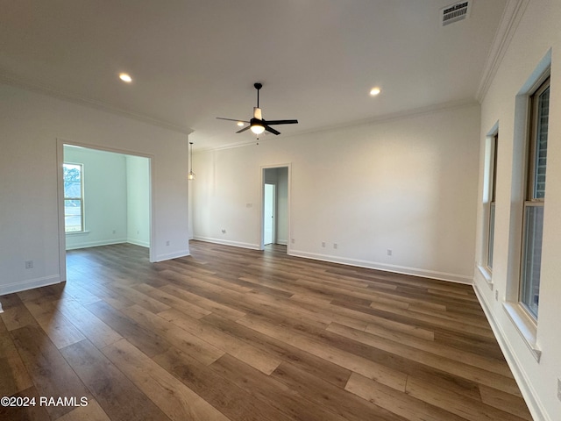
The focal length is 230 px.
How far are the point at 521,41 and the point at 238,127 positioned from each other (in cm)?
450

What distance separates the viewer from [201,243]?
7234 mm

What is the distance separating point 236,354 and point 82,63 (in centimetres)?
381

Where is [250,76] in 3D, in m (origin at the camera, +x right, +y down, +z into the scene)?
(-0.41, -1.81, 3.07)

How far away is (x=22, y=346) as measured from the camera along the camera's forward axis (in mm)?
2109

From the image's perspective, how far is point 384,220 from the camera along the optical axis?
454 cm

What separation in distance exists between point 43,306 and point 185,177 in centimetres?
340

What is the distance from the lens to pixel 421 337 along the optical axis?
2.33m

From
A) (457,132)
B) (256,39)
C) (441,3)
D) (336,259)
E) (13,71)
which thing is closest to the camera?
(441,3)

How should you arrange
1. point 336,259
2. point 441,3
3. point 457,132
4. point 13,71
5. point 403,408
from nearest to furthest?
point 403,408 < point 441,3 < point 13,71 < point 457,132 < point 336,259

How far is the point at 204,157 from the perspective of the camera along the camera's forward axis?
7465mm

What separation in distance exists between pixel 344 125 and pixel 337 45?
2581 millimetres

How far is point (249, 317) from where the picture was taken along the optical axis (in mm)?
2670

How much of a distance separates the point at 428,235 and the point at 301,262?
2.54 metres

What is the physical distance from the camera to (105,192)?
699 cm

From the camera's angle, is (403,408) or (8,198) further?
(8,198)

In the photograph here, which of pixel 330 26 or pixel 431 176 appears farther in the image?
pixel 431 176

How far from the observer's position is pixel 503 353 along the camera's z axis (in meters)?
2.06

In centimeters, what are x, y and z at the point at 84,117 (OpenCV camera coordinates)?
(-338, -161, 390)

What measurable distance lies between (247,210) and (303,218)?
182 cm

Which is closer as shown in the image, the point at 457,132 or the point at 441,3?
the point at 441,3

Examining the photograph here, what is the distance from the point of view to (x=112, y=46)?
249 cm

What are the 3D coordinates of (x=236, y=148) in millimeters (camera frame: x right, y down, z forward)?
(-1311, -1831, 6703)
